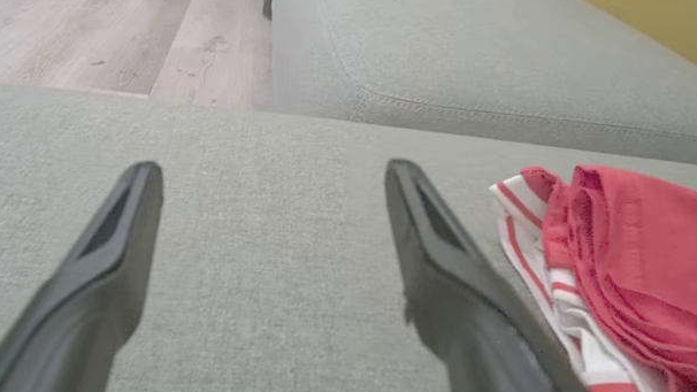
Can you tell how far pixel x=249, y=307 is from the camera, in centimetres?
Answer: Around 22.7 centimetres.
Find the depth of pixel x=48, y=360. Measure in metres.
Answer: It's roughly 0.063 metres from the lens.
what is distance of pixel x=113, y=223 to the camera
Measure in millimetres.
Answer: It's about 85 millimetres away.
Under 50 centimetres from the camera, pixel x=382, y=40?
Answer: Nope.
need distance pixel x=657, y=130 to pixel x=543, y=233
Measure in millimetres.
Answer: roughly 441 millimetres
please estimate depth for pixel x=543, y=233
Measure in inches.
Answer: 10.2 inches, roughly.
